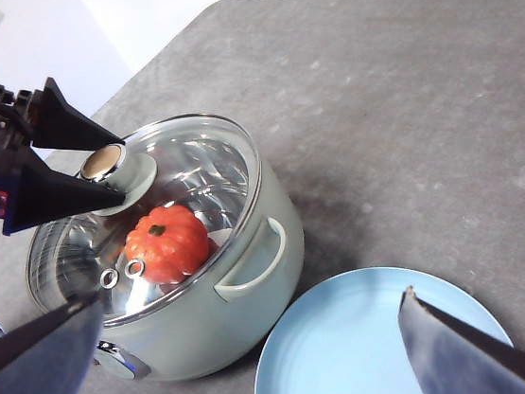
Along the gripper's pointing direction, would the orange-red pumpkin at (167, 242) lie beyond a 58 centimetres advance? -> nope
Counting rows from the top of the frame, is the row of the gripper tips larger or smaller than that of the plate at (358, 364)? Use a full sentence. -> The row number is smaller for the gripper tips.
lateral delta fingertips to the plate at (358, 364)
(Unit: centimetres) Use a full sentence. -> The off-center distance of the plate at (358, 364) from the gripper centerline is 2.2 centimetres to the right.
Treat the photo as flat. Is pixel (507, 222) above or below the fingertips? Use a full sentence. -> Pixel (507, 222) appears above the fingertips in the photo.
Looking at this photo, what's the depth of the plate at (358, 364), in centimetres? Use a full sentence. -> The z-distance from the camera to the plate at (358, 364) is 8.7 centimetres.
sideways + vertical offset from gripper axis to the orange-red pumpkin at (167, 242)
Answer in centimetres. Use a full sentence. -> In the end effector's frame, pointing the fingers straight at the orange-red pumpkin at (167, 242) calls for a shift of 7.8 centimetres to the left and 9.0 centimetres down.
